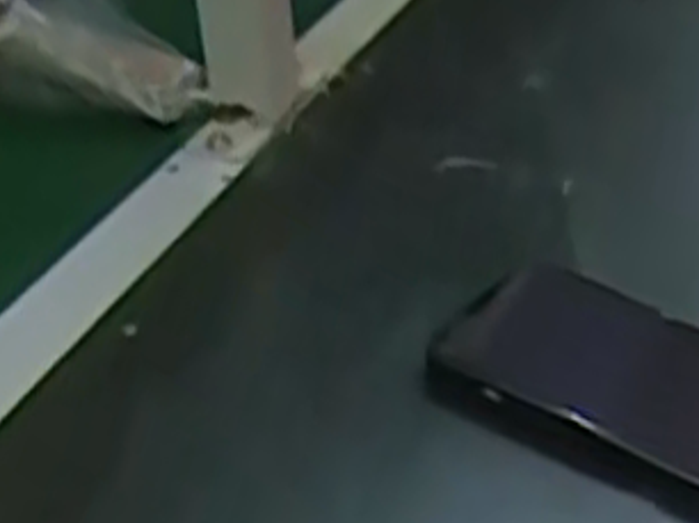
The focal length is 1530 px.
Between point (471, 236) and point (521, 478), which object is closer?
point (521, 478)

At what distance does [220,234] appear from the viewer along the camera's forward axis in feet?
2.11

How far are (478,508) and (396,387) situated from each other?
0.07m

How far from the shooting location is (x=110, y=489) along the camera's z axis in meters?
0.51

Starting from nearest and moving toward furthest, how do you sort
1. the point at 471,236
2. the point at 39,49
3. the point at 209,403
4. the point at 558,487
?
the point at 558,487 < the point at 209,403 < the point at 471,236 < the point at 39,49

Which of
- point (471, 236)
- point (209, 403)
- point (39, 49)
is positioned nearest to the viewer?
point (209, 403)

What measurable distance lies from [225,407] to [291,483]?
0.181ft

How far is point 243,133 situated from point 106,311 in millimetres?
137

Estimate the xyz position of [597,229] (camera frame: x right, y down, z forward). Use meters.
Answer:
(0.104, -0.014, 0.636)

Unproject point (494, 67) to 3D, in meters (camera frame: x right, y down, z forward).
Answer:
(0.072, -0.096, 0.756)

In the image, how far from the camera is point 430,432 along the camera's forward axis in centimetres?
52.9

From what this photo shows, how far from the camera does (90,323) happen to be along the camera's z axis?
1.907 ft

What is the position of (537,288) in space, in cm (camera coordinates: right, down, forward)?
(7.3, 1.1, 59.0)

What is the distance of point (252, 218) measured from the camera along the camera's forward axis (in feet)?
2.15

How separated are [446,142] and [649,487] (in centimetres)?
24.3

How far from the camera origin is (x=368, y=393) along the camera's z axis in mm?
554

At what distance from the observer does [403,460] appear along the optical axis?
51.8 centimetres

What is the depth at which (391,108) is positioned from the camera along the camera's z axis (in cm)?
71.8

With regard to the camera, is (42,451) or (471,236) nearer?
(42,451)

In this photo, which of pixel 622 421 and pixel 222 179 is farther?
pixel 222 179

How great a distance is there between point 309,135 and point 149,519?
241mm

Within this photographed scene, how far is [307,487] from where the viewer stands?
0.51 meters
